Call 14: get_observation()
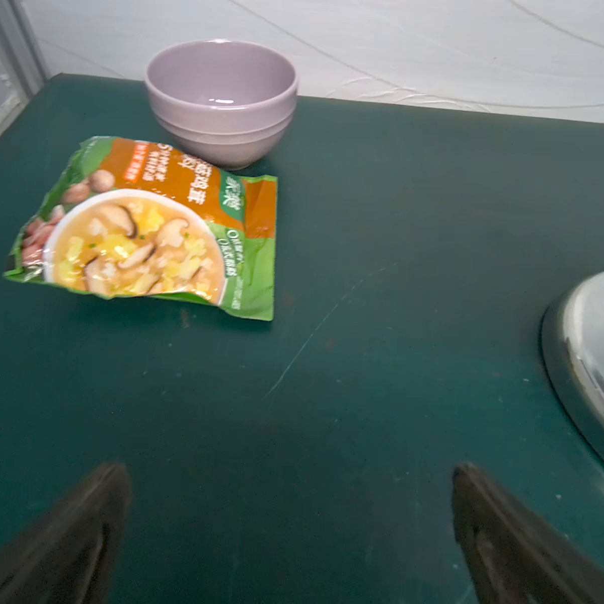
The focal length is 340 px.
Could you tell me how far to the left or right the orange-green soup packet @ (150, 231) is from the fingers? 8.1 cm left.
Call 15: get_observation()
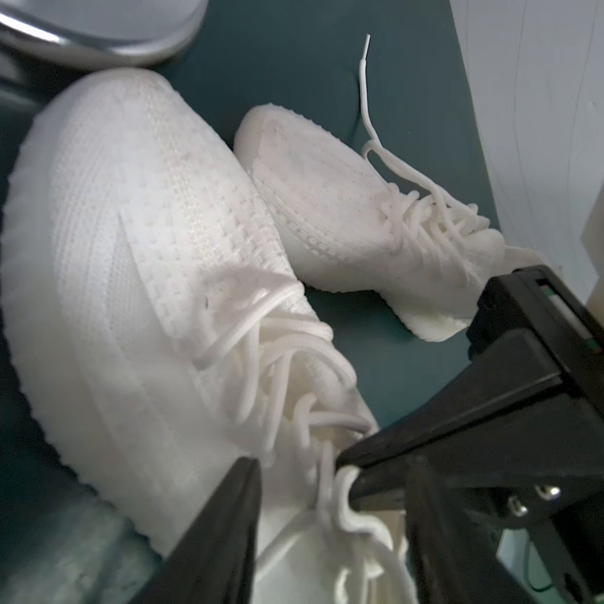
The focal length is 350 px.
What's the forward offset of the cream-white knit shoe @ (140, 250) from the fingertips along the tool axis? 4.0 cm.
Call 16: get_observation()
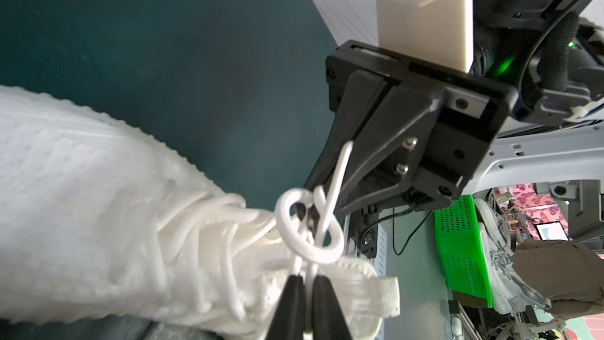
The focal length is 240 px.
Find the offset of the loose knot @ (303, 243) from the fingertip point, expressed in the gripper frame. 0.2 cm left, 2.0 cm up, 0.4 cm forward.
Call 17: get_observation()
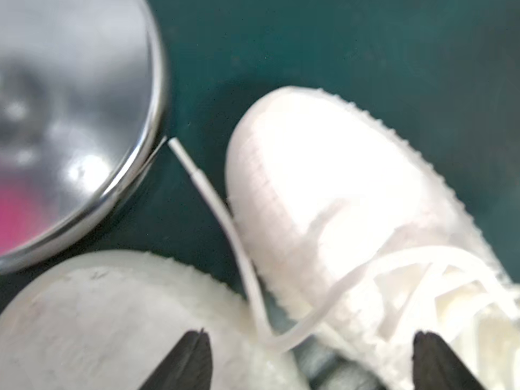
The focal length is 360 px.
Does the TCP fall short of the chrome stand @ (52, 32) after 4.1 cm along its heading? Yep.
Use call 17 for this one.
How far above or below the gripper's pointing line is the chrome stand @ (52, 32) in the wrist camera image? 6.4 cm up.
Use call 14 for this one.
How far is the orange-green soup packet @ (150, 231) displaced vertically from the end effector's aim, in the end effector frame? 2.9 cm up.
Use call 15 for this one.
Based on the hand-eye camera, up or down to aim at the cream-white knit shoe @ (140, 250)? Up.
